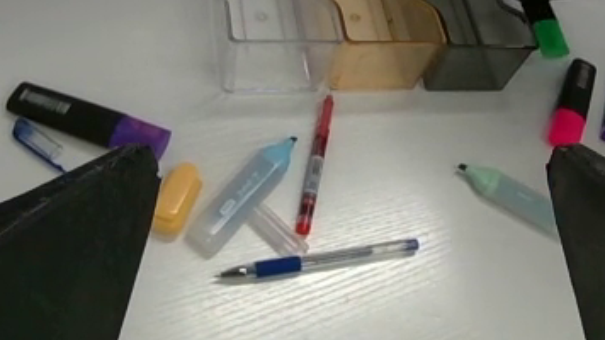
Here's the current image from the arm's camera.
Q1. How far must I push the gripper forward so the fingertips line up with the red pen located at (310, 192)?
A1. Close to 147 millimeters.

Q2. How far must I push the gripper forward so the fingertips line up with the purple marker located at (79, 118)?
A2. Close to 174 millimeters.

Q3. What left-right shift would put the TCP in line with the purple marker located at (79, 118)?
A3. Estimate: 188 millimeters to the left.

